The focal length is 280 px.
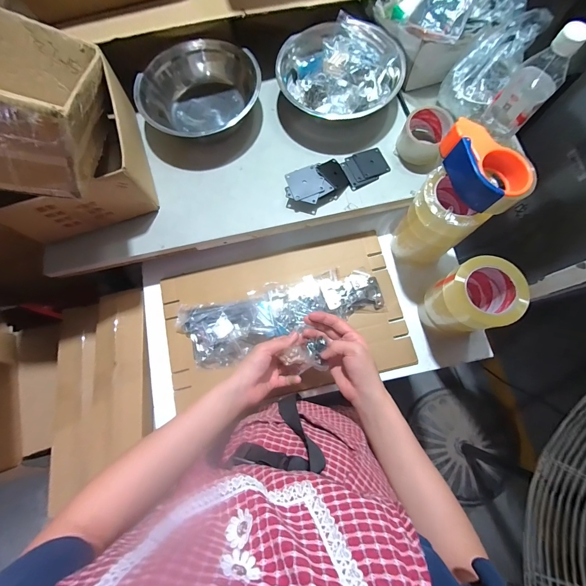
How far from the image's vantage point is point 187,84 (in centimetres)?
62.0

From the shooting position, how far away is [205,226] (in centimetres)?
58.2

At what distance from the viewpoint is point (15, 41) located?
48.4 centimetres

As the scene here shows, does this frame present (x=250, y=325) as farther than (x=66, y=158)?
Yes

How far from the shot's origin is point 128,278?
0.704 meters

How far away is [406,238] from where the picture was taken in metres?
0.575

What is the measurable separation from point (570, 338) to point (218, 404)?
78.54 inches

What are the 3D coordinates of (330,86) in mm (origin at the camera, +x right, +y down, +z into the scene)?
(76, -418, 574)

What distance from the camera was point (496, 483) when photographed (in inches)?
45.23

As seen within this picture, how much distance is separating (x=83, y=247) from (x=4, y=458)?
0.513m

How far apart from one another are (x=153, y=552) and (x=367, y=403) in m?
0.290

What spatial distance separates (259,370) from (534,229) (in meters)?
0.761

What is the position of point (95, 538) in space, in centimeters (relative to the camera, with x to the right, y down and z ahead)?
(-20.6, 25.5, 29.5)

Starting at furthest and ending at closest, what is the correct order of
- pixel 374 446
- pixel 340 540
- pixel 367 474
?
pixel 374 446, pixel 367 474, pixel 340 540

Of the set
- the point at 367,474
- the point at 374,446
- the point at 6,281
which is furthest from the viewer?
the point at 6,281

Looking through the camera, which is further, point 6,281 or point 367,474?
point 6,281

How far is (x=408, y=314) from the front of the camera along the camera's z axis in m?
0.609

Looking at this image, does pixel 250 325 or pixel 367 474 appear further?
pixel 250 325

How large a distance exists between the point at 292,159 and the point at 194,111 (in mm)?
252

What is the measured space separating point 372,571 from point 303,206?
0.521 m

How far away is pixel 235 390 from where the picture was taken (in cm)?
41.0

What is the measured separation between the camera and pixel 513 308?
1.455 feet

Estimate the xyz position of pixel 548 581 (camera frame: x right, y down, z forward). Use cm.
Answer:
(40.0, 45.2, 44.4)
